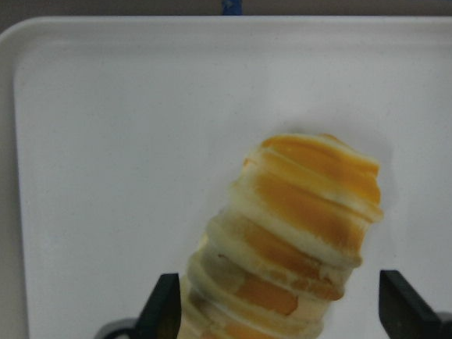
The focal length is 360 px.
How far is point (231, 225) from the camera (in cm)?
14.9
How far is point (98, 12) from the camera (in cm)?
17.4
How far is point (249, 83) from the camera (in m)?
0.176
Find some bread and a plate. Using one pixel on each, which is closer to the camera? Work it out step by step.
Bread: at (277, 256), depth ≈ 14.1 cm
Plate: at (142, 112), depth ≈ 17.7 cm
Depths: 14.1 < 17.7
Closer to the camera: bread
